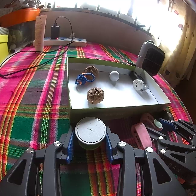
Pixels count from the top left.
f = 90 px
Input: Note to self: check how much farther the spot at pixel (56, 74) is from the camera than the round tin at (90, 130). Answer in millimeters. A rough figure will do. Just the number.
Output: 99
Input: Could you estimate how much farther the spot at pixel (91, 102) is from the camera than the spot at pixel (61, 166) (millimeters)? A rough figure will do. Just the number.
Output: 65
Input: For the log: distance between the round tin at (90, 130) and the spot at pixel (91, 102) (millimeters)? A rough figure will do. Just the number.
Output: 59
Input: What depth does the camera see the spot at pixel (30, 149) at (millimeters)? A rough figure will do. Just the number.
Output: 55
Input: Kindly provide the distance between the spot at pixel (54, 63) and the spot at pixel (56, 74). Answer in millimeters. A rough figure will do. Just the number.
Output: 53
